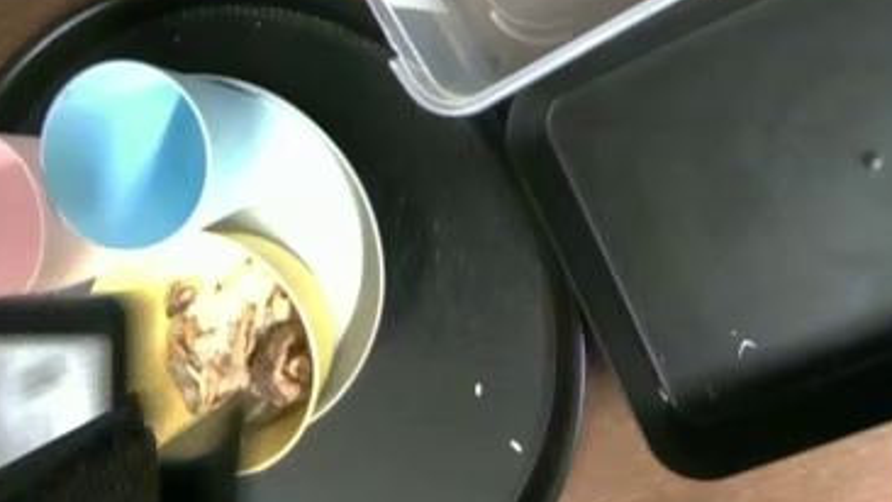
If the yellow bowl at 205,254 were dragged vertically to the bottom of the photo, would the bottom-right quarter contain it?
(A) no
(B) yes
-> A
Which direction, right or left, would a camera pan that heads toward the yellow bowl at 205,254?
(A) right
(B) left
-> B
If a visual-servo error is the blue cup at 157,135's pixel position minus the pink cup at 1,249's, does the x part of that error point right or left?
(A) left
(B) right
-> B
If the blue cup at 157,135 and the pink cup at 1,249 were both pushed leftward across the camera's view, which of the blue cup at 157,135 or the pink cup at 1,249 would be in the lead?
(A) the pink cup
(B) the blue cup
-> A
